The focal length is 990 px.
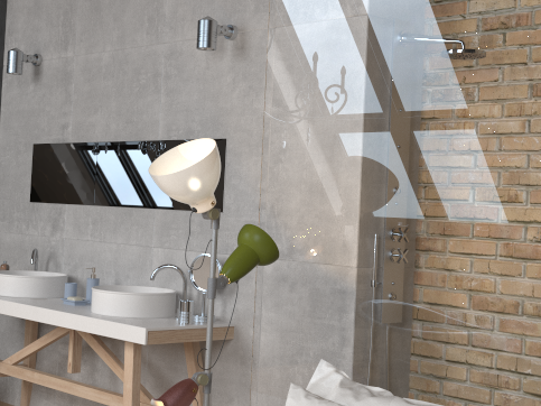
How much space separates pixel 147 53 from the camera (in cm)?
557

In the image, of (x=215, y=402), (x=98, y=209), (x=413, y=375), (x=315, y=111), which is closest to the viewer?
(x=413, y=375)

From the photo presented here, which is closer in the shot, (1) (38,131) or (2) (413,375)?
(2) (413,375)

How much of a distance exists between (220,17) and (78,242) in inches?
67.1

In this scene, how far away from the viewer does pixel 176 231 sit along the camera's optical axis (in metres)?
5.32

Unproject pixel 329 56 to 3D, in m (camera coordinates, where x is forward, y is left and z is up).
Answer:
(3.76, -0.22, 0.55)

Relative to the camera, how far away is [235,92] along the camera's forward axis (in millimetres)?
5040

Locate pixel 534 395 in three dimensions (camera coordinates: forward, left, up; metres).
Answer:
(3.12, -0.81, -0.59)

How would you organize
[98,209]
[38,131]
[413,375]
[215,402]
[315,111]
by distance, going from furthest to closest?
1. [38,131]
2. [98,209]
3. [215,402]
4. [315,111]
5. [413,375]

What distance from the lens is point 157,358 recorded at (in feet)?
17.7

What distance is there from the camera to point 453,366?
3330 millimetres

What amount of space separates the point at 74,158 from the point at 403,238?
3.05 metres

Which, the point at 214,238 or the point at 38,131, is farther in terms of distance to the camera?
the point at 38,131

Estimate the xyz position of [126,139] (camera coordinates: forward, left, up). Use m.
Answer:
(5.67, 0.83, 0.36)

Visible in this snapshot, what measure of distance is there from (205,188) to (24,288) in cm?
251

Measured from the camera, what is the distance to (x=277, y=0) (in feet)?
13.0

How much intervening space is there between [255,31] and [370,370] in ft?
6.73

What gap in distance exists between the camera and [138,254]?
5.55m

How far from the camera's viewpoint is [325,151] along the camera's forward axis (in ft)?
12.3

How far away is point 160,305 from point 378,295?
5.66 feet

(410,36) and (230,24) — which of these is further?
(230,24)

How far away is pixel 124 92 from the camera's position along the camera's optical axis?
5696 millimetres

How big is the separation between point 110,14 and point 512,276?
3.43m
